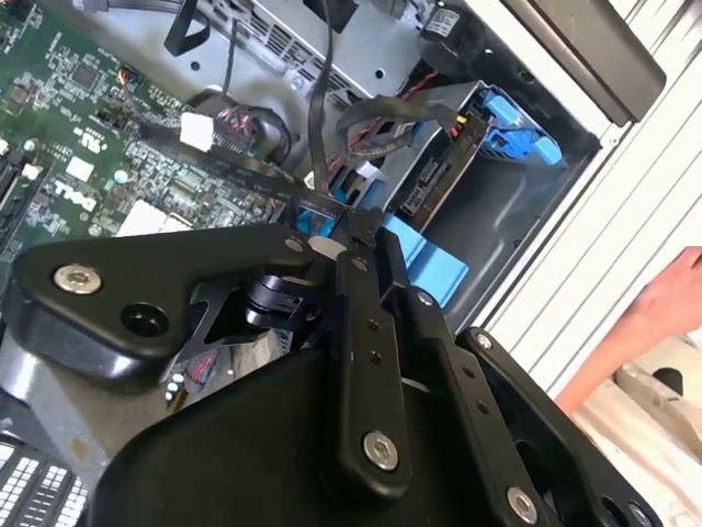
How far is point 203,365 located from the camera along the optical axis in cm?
26.5

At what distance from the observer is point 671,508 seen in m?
0.577

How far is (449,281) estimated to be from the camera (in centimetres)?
22.1

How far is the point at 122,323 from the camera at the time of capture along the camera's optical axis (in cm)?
6.7

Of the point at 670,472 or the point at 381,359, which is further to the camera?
the point at 670,472

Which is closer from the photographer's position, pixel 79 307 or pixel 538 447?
pixel 79 307

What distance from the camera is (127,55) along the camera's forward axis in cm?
27.7

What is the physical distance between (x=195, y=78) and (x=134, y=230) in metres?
0.111

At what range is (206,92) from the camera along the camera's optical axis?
297 millimetres

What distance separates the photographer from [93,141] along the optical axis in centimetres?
27.8

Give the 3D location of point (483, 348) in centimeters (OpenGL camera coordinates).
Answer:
(3.5, -2.2, -11.3)

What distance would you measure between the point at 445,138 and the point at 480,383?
0.139 m

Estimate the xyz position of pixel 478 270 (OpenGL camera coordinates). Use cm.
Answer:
(7.1, -0.4, -23.9)

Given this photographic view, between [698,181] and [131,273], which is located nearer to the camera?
[131,273]

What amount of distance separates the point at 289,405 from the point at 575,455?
2.34 inches

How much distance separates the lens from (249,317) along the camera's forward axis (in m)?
0.105

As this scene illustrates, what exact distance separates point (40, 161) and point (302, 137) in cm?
17.2

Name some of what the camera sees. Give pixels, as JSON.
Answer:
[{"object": "black disk wire", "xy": [319, 121]}]
